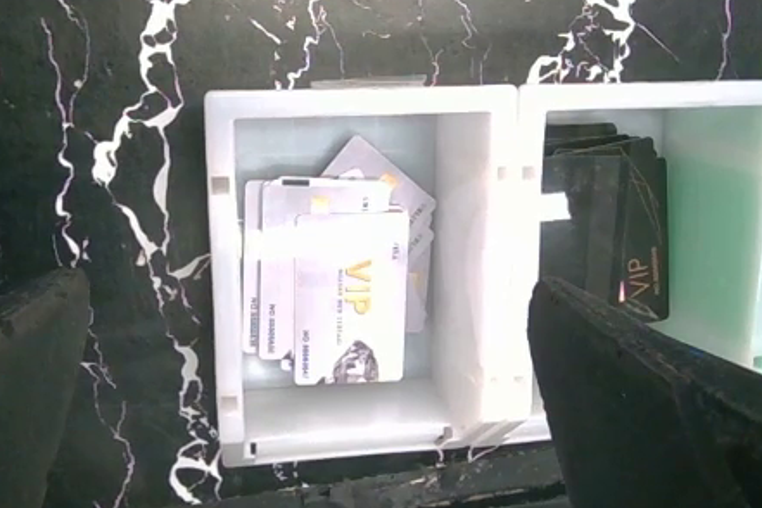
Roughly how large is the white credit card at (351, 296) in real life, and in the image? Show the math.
Physical size ≈ 8.4 cm
Edge pixels: (350, 383), (352, 215)
Size in pixels = √((352 − 350)² + (383 − 215)²) = 168 px
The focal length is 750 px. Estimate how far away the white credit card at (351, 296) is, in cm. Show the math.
Depth = focal length × physical size / size in pixels = 750 × 8.4 / 168 = 37.5 cm
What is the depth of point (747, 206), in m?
0.33
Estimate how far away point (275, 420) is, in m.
0.35
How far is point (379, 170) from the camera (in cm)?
35.8
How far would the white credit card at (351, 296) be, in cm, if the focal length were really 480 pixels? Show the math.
Depth = focal length × physical size / size in pixels = 480 × 8.4 / 168 = 24.0 cm
